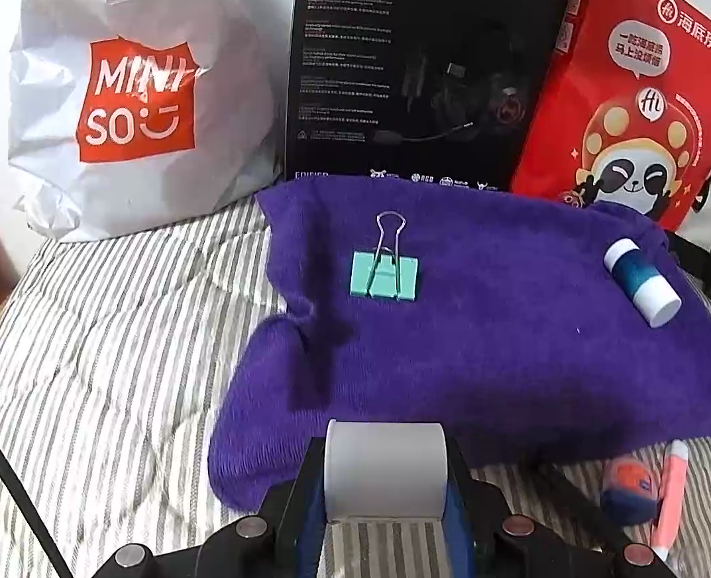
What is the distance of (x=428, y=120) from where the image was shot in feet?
1.03

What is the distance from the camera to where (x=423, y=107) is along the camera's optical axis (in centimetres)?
30.7

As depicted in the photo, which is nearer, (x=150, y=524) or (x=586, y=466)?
(x=150, y=524)

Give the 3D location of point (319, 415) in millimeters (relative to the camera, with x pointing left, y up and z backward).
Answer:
(15, -51, -159)

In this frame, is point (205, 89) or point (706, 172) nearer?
point (205, 89)

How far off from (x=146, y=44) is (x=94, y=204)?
13.3cm

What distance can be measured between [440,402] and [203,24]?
25.5 centimetres

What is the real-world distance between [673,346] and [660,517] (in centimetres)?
16.0

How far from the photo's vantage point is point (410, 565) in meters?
0.15

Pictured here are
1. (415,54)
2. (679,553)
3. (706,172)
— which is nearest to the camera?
(679,553)

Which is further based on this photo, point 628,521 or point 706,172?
point 706,172

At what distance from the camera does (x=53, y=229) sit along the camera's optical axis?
273 mm

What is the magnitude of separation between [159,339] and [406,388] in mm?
150

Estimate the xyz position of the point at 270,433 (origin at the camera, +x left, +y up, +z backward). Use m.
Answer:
(0.035, -0.057, -0.154)

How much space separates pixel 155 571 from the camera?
0.06 meters

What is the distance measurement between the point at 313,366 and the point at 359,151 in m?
0.21

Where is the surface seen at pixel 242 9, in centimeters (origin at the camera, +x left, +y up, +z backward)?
(7.9, 19.5, -22.5)

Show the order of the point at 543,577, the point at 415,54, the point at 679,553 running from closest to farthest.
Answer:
the point at 543,577 < the point at 679,553 < the point at 415,54

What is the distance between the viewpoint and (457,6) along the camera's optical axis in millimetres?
246

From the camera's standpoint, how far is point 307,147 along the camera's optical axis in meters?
0.33

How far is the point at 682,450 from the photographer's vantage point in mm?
178

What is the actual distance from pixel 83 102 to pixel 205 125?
0.301 ft

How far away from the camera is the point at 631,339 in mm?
255
